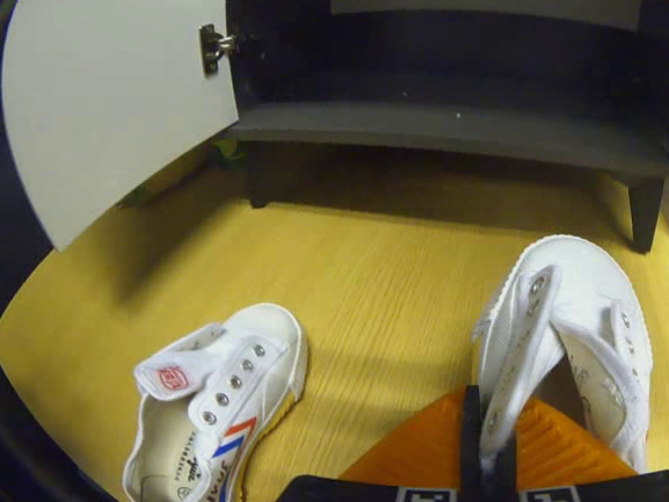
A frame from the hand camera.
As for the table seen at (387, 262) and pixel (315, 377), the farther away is the table seen at (387, 262).
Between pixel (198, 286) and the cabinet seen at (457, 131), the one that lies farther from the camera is pixel (198, 286).
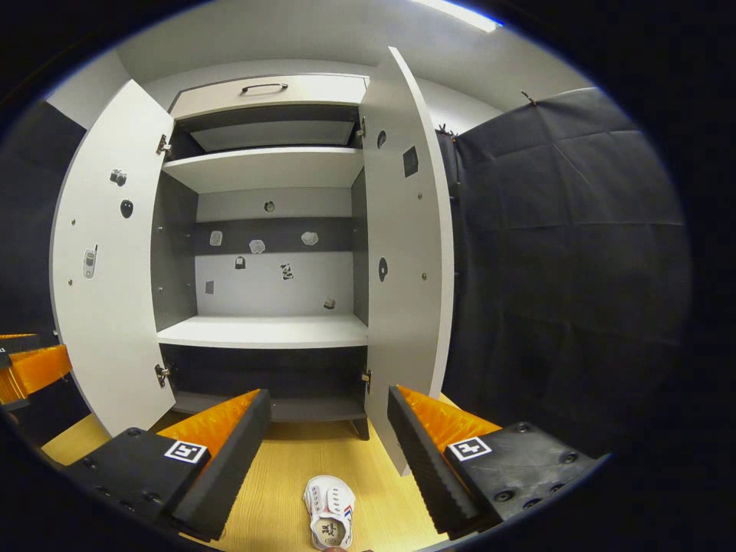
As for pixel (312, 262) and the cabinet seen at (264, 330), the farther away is pixel (312, 262).
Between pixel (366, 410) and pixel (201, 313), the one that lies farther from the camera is pixel (201, 313).
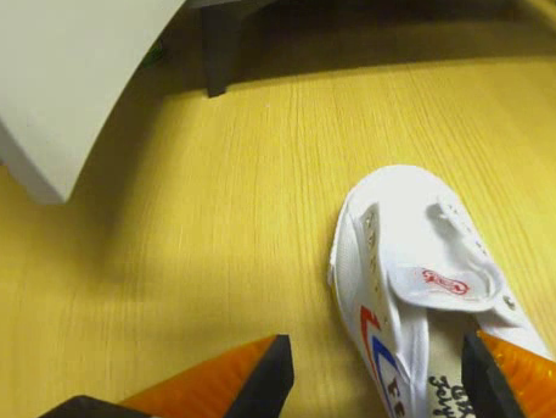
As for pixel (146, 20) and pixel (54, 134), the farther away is pixel (146, 20).
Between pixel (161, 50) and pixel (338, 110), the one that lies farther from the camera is pixel (161, 50).
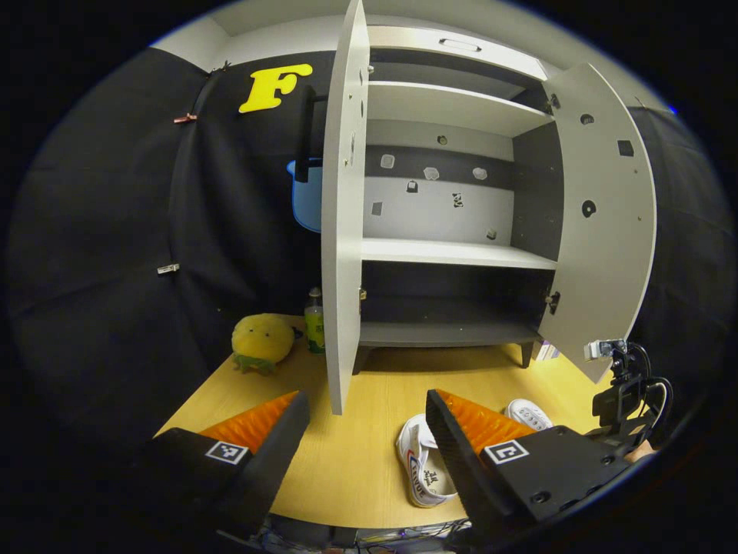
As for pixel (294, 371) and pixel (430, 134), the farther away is pixel (430, 134).
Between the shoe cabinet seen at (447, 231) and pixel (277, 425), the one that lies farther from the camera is the shoe cabinet seen at (447, 231).
